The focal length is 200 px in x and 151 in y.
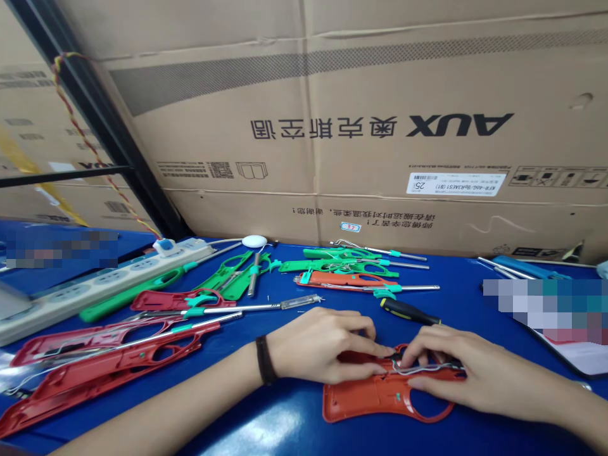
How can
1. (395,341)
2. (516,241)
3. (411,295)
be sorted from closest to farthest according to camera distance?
(395,341), (411,295), (516,241)

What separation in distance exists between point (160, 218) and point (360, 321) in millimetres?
552

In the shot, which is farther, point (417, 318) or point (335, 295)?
point (335, 295)

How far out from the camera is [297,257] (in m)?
0.45

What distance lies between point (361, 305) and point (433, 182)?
291 mm

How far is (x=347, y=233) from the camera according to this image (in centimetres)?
44.4

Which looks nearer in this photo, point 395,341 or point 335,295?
point 395,341

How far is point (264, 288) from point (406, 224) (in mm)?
312

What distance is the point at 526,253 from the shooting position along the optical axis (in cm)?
35.2

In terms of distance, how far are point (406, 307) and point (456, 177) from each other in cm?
28.3

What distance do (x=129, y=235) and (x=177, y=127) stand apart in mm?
453

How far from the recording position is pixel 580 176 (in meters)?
0.24

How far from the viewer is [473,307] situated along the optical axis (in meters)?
0.28

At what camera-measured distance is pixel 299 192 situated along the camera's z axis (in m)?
0.41

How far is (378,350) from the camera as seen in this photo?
8.23 inches

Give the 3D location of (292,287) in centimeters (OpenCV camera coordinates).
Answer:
(-1.8, 14.1, 37.4)

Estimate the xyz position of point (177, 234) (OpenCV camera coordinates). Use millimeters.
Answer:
(-320, 21, 594)

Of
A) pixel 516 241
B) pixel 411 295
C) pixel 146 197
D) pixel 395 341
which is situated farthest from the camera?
pixel 146 197

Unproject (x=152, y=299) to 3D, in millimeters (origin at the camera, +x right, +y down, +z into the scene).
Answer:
(-236, 151, 372)

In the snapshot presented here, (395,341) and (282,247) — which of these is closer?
(395,341)

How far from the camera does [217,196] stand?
1.590 ft

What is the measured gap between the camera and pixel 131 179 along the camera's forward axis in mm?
497

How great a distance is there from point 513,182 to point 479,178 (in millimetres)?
52
